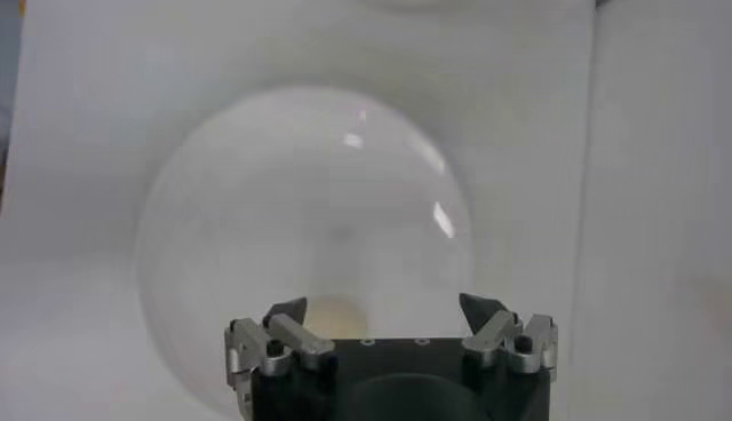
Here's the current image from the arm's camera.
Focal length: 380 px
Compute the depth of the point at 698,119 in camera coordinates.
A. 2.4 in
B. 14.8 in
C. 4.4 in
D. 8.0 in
B. 14.8 in

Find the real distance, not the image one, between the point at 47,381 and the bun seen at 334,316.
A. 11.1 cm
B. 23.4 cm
B. 23.4 cm

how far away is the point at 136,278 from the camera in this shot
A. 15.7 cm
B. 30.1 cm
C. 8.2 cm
B. 30.1 cm

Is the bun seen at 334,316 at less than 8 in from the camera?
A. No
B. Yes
A. No

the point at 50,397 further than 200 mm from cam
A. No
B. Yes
B. Yes

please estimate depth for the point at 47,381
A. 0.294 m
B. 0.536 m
A. 0.294 m

